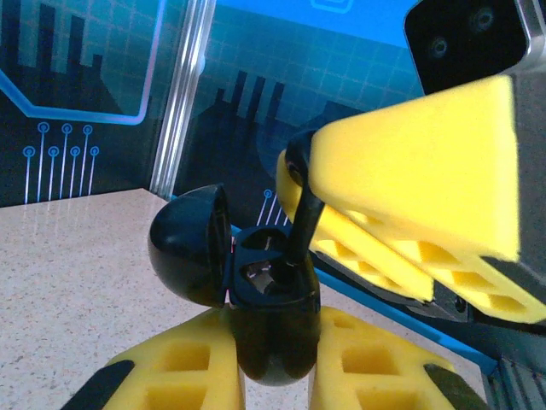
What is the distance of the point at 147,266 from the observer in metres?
0.471

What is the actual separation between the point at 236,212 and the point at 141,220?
20.4 cm

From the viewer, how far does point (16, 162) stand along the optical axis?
1.621 ft

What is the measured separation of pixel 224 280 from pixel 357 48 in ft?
1.909

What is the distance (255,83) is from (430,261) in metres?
0.633

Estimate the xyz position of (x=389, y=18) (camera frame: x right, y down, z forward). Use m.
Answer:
(0.188, -0.300, 0.531)

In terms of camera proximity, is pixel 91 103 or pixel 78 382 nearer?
pixel 78 382

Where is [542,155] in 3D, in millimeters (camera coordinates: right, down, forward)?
(49, -9, 60)

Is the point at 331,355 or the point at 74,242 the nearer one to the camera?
the point at 331,355

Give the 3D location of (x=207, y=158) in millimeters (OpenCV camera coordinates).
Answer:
(-142, -100, 726)

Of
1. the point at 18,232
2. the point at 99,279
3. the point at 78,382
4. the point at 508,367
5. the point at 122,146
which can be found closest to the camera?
the point at 78,382

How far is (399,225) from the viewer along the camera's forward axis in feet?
0.208

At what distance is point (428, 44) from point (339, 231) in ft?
0.311

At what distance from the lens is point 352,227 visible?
0.092 metres

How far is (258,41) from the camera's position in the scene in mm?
636

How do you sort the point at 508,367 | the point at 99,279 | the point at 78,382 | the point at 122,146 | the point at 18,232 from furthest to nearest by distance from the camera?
the point at 122,146 → the point at 508,367 → the point at 18,232 → the point at 99,279 → the point at 78,382

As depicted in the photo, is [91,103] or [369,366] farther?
[91,103]

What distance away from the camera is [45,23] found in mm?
460

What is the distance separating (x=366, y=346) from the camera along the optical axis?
6.6 centimetres

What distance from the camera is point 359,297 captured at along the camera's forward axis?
59.4 centimetres

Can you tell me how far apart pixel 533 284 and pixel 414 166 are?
0.030 meters

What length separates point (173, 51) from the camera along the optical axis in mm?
670

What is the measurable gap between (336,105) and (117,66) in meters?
0.392
